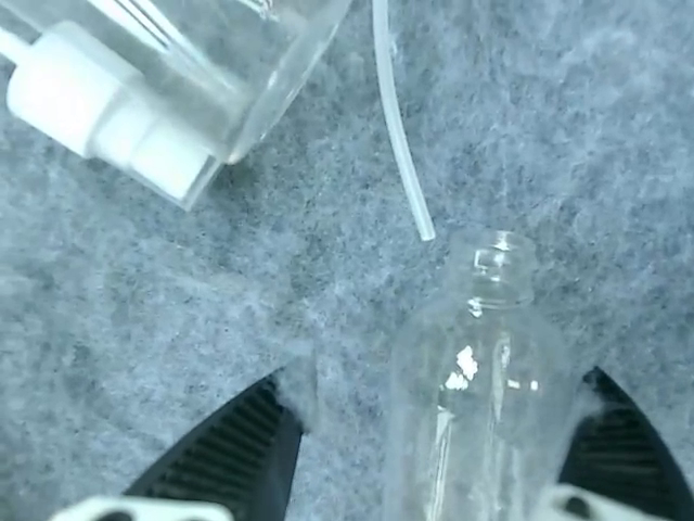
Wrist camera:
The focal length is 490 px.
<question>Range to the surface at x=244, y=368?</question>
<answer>roughly 4.9 in</answer>
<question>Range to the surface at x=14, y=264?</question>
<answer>roughly 4.2 in</answer>
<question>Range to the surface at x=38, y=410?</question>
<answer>roughly 5.1 in</answer>
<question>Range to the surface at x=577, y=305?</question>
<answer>roughly 4.7 in</answer>
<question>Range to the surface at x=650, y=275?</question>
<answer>roughly 4.5 in</answer>
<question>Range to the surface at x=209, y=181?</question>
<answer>roughly 3.9 in</answer>
